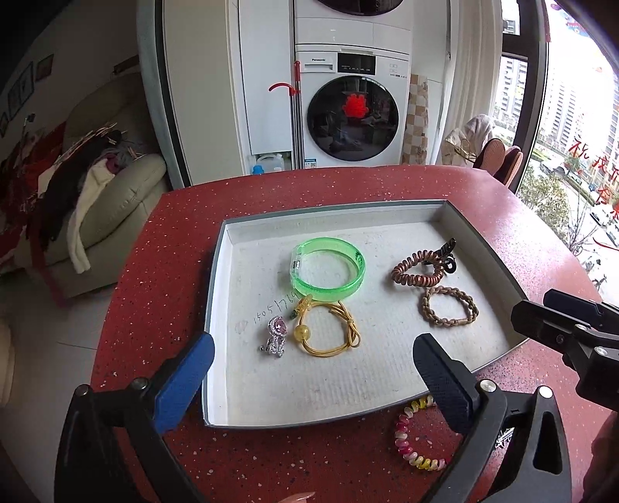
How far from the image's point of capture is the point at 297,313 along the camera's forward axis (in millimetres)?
196

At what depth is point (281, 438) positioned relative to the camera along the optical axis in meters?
0.136

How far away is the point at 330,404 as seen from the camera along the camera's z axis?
0.151 m

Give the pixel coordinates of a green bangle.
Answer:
(329, 269)

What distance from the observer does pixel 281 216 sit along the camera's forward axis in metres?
0.263

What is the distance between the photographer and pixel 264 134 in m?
1.124

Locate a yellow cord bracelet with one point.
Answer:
[329, 329]

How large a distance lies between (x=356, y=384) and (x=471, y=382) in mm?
109

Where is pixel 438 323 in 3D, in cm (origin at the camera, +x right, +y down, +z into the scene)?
(11.3, 5.3, 18.8)

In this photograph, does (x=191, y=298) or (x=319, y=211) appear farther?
(x=319, y=211)

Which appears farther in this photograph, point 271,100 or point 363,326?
point 271,100

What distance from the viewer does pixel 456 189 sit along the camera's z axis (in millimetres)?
384

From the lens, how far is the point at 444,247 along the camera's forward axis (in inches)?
8.93

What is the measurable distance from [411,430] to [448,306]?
124 mm

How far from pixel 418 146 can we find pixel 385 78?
0.490m

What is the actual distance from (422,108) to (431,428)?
4.932ft

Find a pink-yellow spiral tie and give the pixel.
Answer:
(414, 441)

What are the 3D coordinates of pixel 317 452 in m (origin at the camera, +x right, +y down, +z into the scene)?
(0.003, 0.130, 0.128)

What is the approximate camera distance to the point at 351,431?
13.8 centimetres

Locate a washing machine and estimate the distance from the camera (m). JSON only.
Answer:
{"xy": [352, 112], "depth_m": 1.035}

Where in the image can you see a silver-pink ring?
[276,330]

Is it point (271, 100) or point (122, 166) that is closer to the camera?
point (122, 166)

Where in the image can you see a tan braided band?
[449, 305]
